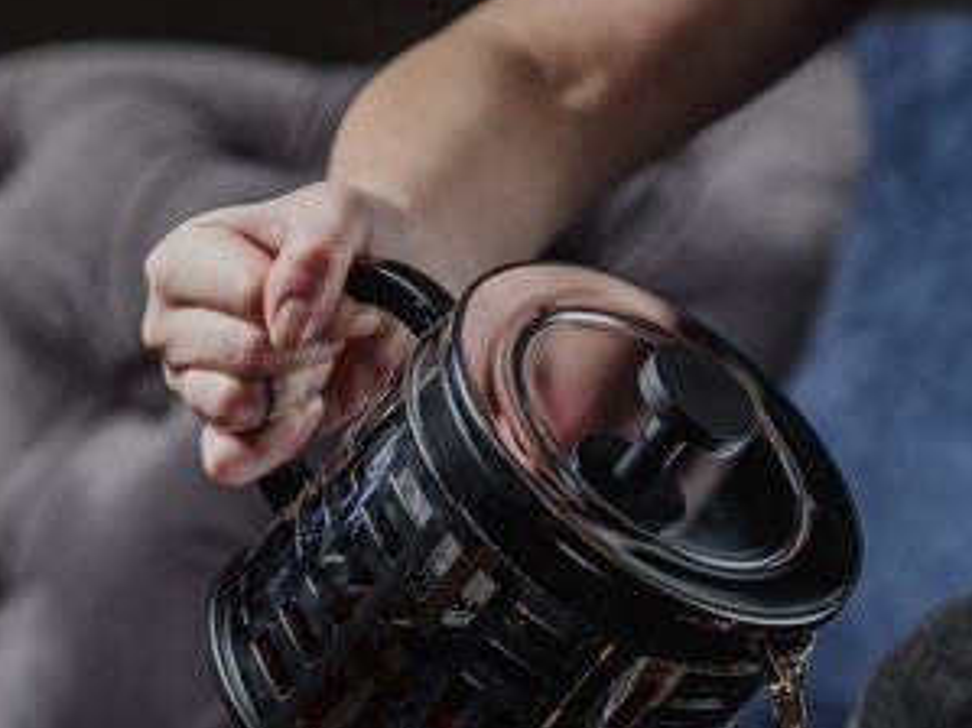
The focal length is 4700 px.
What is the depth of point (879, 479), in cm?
247.0
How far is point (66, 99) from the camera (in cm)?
291.7
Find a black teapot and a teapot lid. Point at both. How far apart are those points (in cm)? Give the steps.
Black teapot: pixel (528, 580), depth ≈ 123.1 cm
Teapot lid: pixel (651, 446), depth ≈ 124.2 cm
Gap in the image plane ≈ 4.9 cm
Depth gap = 124.2 - 123.1 = 1.1 cm
Distance = √(gap in the image plane² + depth gap²) = √(4.9² + 1.1²) = 5.0 cm
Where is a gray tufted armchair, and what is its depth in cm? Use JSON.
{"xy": [105, 690], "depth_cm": 273.1}
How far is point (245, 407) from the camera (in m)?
1.397
